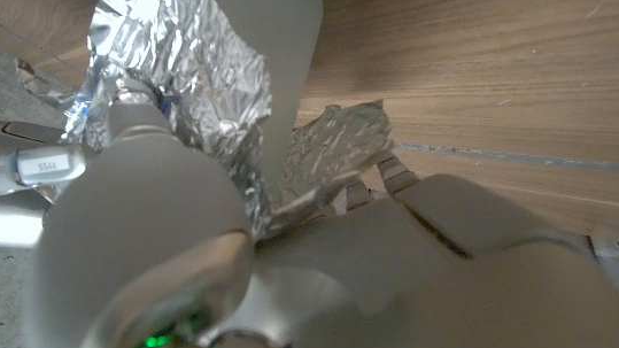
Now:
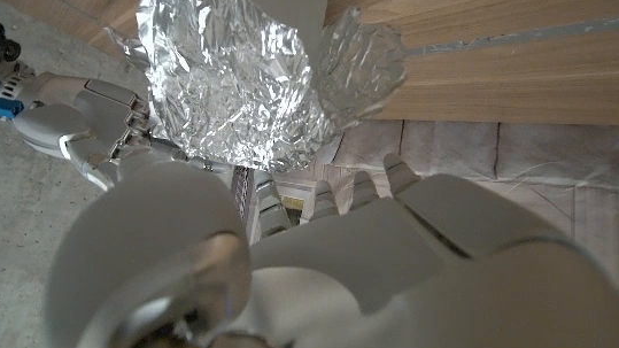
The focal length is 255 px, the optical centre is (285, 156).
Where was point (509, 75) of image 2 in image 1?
[471, 178]
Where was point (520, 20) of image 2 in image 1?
[485, 142]
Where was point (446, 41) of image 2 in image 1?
[412, 143]
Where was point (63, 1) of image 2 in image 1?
[1, 26]
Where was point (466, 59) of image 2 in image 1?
[431, 159]
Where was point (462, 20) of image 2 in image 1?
[428, 130]
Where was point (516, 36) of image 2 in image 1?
[480, 153]
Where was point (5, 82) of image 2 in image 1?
out of view
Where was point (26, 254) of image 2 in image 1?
out of view
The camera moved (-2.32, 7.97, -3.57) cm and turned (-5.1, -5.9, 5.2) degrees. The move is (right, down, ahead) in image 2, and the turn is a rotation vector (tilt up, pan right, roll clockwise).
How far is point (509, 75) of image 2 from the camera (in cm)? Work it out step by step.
Same point in image 1: (471, 178)
Lens distortion: small, but non-square pixels can throw off triangulation
Depth by eye ~ 36.5 cm
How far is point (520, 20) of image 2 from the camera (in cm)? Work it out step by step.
Same point in image 1: (485, 142)
Lens distortion: small, but non-square pixels can throw off triangulation
Depth by eye ~ 27.5 cm
